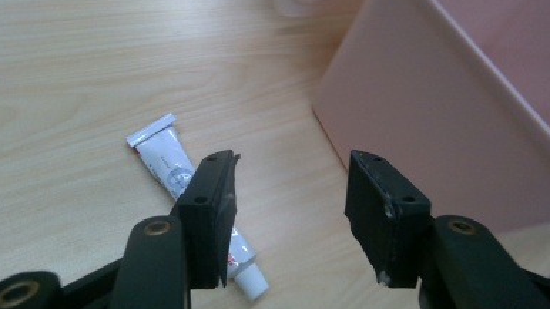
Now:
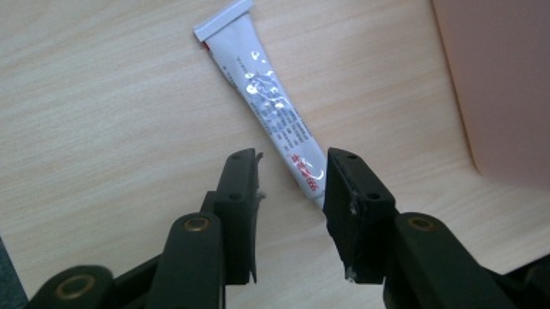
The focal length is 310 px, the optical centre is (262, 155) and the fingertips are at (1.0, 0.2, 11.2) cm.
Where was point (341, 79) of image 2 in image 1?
[254, 174]
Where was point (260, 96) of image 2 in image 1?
[180, 184]
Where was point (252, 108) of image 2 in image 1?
[173, 196]
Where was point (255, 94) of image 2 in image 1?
[176, 183]
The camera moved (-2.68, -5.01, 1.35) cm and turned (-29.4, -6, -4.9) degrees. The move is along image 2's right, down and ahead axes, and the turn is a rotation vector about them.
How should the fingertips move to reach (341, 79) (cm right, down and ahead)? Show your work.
In image 1: (254, 174)
Lens distortion: small
Without the rotation = (254, 174) rotated by (29.4, 6, 4.9) degrees = (294, 5)
Disparity in y = 5 - 79 = -74 px
Pixels from centre = 5 - 155 = -150 px
Depth = (focal length · move down - pixels from centre · move ahead) / disparity = (310 · (-5.01) - (-150) · 1.35) / (-74) = (-1553.1 - (-202.5)) / (-74) = -1350.6 / (-74) = 18.3 cm
Right of the camera = (x - centre x) · depth / focal length = (341 - 262) · 18.3 / 310 = 4.7 cm
Down from the camera = (y - centre y) · depth / focal length = (79 - 155) · 18.3 / 310 = -4.5 cm
Offset = (right, down, depth) - fingertips = (4.7, -4.5, 18.3) - (1.0, 0.2, 11.2) = (3.7, -4.7, 7.1) cm
Between the fingers? no
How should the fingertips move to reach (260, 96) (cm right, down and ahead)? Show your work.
In image 1: (180, 184)
Lens distortion: small
Without the rotation = (180, 184) rotated by (29.4, 6, 4.9) degrees = (213, 11)
Disparity in y = 11 - 96 = -85 px
Pixels from centre = 11 - 155 = -144 px
Depth = (focal length · move down - pixels from centre · move ahead) / disparity = (310 · (-5.01) - (-144) · 1.35) / (-85) = (-1553.1 - (-194.4)) / (-85) = -1358.7 / (-85) = 16.0 cm
Right of the camera = (x - centre x) · depth / focal length = (260 - 262) · 16.0 / 310 = -0.1 cm
Down from the camera = (y - centre y) · depth / focal length = (96 - 155) · 16.0 / 310 = -3.0 cm
Offset = (right, down, depth) - fingertips = (-0.1, -3.0, 16.0) - (1.0, 0.2, 11.2) = (-1.1, -3.2, 4.8) cm
Between the fingers? no
